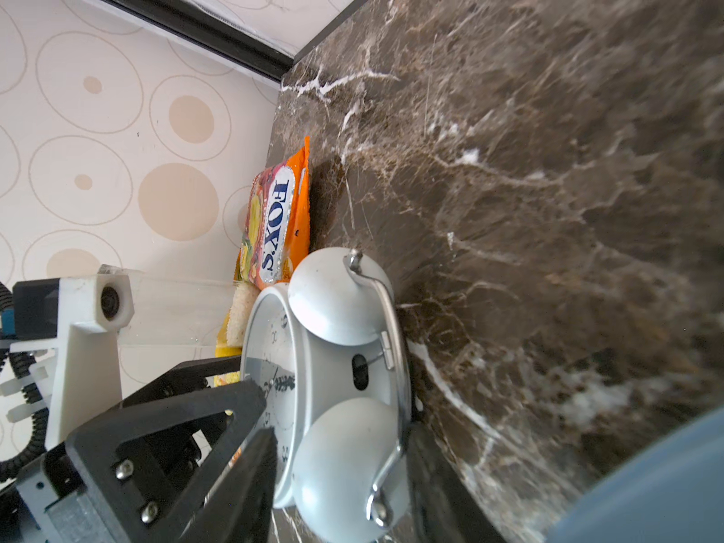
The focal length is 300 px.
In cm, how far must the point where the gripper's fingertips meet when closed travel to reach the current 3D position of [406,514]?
7.5

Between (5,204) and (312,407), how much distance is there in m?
0.472

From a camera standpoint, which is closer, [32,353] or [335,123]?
[32,353]

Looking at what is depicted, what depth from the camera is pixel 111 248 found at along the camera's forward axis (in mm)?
393

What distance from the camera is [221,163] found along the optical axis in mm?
442

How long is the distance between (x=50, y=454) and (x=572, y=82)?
0.249 metres

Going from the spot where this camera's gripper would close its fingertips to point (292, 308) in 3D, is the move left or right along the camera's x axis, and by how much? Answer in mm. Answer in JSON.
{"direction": "left", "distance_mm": 24}

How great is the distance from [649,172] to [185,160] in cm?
48.3

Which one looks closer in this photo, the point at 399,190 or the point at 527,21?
the point at 527,21

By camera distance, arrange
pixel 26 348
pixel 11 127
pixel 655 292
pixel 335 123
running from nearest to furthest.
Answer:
pixel 655 292 → pixel 26 348 → pixel 335 123 → pixel 11 127

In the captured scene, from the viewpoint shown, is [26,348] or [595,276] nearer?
[595,276]

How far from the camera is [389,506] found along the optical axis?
0.104m

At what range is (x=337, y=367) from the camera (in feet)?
0.420

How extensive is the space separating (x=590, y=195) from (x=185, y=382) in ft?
0.796

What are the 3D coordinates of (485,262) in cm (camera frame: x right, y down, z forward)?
(4.8, -0.3, 12.4)

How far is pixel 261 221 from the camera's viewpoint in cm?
29.7

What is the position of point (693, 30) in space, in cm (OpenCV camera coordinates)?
(8.5, -5.8, 8.4)

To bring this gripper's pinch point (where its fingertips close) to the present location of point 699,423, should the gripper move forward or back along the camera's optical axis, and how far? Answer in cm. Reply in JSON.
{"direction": "back", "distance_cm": 1.9}

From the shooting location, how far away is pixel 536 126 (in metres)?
0.114

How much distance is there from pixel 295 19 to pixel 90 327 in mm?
359

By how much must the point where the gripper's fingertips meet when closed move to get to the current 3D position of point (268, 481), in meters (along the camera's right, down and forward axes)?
(-0.021, 0.007, -0.008)

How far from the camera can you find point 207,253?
0.460 metres

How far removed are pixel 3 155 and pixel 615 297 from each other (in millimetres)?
552

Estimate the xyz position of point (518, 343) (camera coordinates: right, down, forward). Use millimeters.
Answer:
(54, 23, 111)

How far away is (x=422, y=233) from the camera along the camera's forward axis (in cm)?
15.4

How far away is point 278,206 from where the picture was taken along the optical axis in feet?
0.855

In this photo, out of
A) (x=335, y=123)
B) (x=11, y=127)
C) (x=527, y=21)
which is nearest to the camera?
(x=527, y=21)
